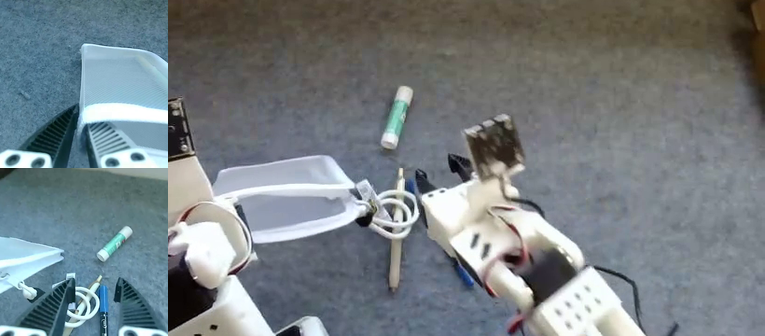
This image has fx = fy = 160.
**Question:** distance camera the blue marker located at (x=103, y=308)
Round it. Reply in plain English.
**Answer:** I'd say 9 inches.

**Question:** Work out how far the pen located at (x=88, y=298) is from the camera's viewpoint. Round it. Reply in plain English.
**Answer:** Somewhere near 10 inches.

**Question:** What is the depth value of the surface at (x=45, y=175)? Round it. Reply in plain English.
**Answer:** Roughly 20 inches.

**Question:** Compute the depth of the surface at (x=1, y=317) in camera coordinates. Round it. Reply in plain English.
**Answer:** That's 10 inches.

**Question:** How far from the camera would you say the surface at (x=9, y=224) is? Round it. Reply in plain English.
**Answer:** Somewhere near 16 inches.

**Question:** Depth of the surface at (x=97, y=271) from the viewer? Round it. Reply in plain English.
**Answer:** Roughly 11 inches.

